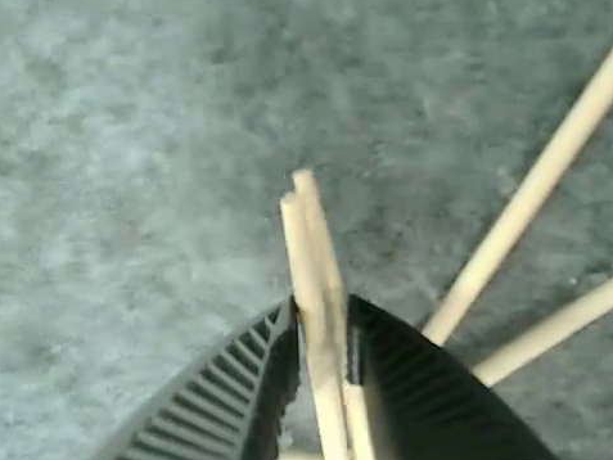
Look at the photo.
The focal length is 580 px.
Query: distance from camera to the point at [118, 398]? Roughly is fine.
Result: Somewhere near 15 cm.
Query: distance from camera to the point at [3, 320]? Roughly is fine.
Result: Somewhere near 14 cm.
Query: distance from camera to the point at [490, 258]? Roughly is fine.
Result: Somewhere near 13 cm.
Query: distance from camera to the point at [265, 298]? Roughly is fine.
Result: Somewhere near 14 cm.
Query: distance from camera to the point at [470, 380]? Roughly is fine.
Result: Somewhere near 9 cm.
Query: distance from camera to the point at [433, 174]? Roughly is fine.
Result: Somewhere near 12 cm.
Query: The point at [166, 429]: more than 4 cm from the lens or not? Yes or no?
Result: Yes.
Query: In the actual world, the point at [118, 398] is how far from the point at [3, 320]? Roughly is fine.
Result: 3 cm
